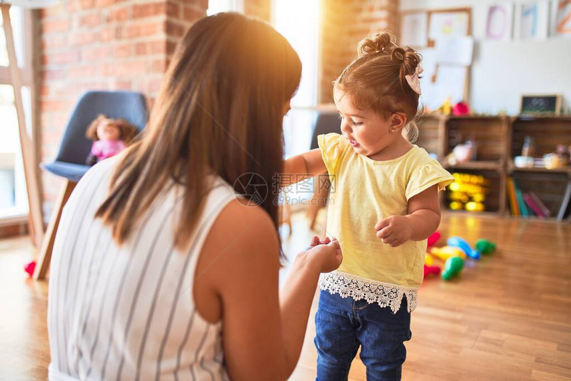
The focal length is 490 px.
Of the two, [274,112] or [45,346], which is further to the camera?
[45,346]

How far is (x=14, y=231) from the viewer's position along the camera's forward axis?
9.16 ft

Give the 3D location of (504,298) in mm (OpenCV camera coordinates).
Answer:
(869, 429, 1952)

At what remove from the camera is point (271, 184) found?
2.07ft

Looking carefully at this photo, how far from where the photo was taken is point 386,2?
4453 millimetres

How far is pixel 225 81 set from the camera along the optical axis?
22.6 inches

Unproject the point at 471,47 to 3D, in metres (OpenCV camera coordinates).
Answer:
(1.66, -1.28, 4.39)

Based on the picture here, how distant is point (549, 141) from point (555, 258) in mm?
1965

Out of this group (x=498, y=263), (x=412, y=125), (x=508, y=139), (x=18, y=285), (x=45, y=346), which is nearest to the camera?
(x=412, y=125)

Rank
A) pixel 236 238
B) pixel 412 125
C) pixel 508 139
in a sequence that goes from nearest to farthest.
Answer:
pixel 236 238 < pixel 412 125 < pixel 508 139

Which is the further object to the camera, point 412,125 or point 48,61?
point 48,61

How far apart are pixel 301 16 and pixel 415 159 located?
339cm

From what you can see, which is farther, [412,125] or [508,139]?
[508,139]

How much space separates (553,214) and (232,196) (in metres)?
4.34

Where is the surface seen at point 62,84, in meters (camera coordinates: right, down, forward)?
(-1.27, -0.60, 2.79)

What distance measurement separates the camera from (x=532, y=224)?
3.75 m

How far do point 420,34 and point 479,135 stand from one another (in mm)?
1085

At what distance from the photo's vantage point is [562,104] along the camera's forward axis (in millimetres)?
4137

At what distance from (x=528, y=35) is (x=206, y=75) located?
443 centimetres

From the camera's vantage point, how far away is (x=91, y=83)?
2678 mm

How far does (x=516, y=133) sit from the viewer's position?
14.2ft

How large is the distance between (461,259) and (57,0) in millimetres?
2088

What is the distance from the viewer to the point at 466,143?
4.34 metres
